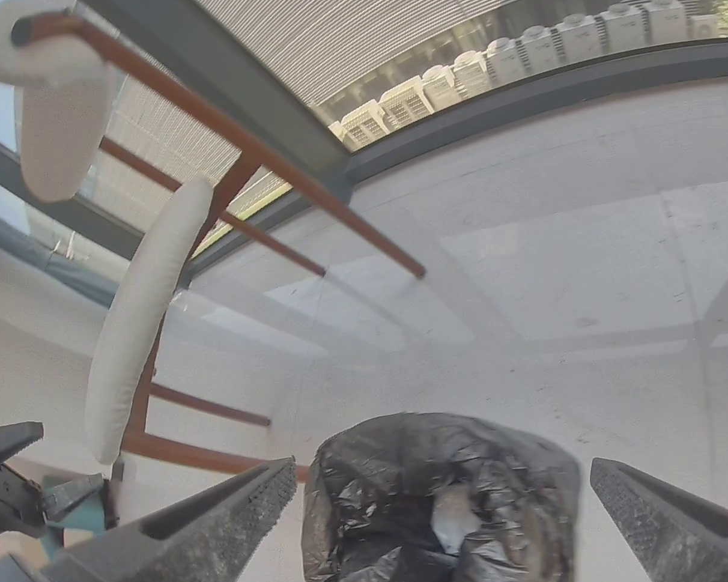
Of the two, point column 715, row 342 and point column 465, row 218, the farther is point column 465, row 218.
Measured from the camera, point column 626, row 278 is 36.0 cm away.
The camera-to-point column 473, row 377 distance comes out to 46.9 cm.
